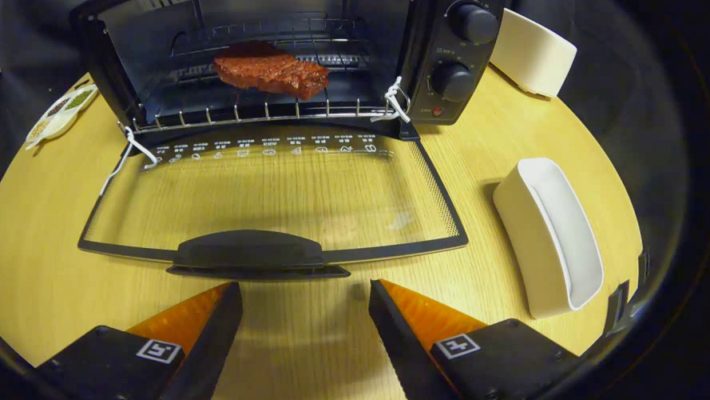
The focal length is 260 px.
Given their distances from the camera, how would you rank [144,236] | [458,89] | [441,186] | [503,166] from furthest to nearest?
[503,166], [441,186], [458,89], [144,236]

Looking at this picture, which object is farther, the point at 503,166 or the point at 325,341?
the point at 503,166

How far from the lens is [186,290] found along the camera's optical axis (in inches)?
5.97

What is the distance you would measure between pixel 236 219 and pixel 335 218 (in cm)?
7.8

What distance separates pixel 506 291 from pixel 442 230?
87 millimetres

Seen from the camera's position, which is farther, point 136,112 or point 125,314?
point 136,112

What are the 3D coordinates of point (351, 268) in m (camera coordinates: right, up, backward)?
(-0.001, -0.056, -0.184)

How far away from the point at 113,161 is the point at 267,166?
0.19m

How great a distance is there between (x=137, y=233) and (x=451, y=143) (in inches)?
13.01

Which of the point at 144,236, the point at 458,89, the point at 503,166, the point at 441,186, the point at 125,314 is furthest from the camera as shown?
the point at 503,166

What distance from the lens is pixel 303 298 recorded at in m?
0.17

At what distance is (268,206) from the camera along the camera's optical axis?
19.9 centimetres

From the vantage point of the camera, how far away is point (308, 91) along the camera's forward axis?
158mm

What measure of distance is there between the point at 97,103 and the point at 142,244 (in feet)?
1.10

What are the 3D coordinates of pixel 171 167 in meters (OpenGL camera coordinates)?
(-0.175, 0.034, -0.205)

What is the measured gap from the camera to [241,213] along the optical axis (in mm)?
191

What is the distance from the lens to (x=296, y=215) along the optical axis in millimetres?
198

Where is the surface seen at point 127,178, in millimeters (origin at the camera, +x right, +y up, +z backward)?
(-225, 22, -188)

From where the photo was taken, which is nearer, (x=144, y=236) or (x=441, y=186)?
(x=144, y=236)

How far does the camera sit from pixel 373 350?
14.7 cm

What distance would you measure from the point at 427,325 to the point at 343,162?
0.574ft

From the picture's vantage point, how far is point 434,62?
179mm

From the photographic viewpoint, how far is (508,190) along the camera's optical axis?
198 millimetres
